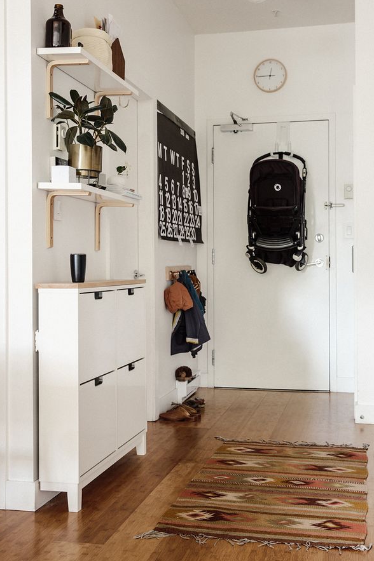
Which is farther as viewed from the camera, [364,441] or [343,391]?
[343,391]

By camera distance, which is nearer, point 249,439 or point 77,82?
point 77,82

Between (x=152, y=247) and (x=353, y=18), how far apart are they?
8.22 ft

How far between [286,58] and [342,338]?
226 centimetres

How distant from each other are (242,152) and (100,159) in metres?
2.71

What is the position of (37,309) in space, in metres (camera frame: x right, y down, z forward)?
(-0.59, 0.12, 2.72)

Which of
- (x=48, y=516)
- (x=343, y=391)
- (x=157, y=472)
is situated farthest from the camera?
(x=343, y=391)

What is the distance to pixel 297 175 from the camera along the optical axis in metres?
5.19

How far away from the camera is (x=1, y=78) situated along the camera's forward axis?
2697 mm

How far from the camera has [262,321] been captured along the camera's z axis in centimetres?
542

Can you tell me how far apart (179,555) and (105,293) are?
1134 millimetres

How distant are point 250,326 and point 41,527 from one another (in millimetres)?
3157

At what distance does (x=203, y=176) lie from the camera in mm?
5549

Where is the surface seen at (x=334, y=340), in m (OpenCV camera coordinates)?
(1.14, 0.47, 5.27)

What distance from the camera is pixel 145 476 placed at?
313 centimetres

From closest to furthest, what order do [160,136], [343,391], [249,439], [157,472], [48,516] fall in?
1. [48,516]
2. [157,472]
3. [249,439]
4. [160,136]
5. [343,391]

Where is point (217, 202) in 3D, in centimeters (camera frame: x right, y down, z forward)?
(25, -64, 553)

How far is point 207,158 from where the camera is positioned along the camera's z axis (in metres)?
5.54

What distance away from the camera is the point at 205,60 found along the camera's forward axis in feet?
18.3

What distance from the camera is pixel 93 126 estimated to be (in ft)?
9.39

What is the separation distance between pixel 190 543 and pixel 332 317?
3.17m

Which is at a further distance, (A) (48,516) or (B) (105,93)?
(B) (105,93)

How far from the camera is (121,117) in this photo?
4.06 m
